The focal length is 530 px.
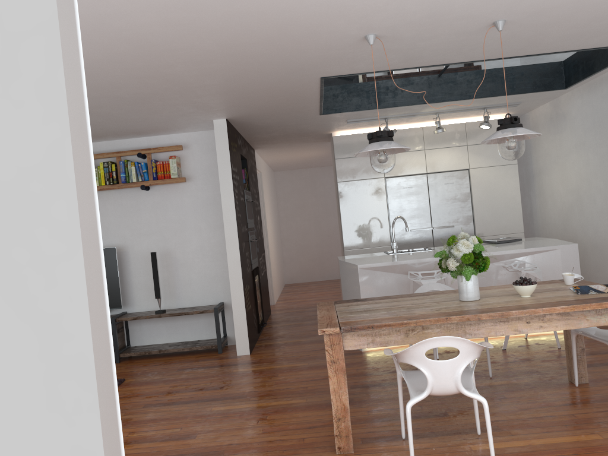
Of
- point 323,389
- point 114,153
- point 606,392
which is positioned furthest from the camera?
point 114,153

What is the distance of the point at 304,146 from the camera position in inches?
322

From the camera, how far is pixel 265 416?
3.73 m

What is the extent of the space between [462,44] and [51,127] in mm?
3362

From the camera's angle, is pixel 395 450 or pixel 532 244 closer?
pixel 395 450

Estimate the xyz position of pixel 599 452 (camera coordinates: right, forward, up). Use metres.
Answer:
(1.54, 2.73, -1.17)

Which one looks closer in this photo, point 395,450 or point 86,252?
point 86,252

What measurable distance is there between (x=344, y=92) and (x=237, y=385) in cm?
328

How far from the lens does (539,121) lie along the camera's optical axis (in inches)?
267

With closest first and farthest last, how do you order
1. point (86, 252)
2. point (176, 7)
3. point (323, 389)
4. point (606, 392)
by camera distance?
point (86, 252) → point (176, 7) → point (606, 392) → point (323, 389)

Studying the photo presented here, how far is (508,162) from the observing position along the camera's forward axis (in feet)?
22.9

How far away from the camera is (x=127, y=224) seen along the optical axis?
614 centimetres

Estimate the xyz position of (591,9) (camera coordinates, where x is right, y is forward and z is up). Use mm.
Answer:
(1832, 3353, 1390)

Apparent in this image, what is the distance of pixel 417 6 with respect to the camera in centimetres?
302

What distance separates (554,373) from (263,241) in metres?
4.75

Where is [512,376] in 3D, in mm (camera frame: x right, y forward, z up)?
(1610, 4062, -1143)

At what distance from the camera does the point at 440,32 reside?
3507 mm

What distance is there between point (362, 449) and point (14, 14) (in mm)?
2770

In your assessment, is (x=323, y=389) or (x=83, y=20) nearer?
(x=83, y=20)

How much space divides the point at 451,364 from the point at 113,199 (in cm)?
468

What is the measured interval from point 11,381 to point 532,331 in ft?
8.82

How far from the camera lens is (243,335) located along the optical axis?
220 inches

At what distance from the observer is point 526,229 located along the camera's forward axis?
7549 millimetres
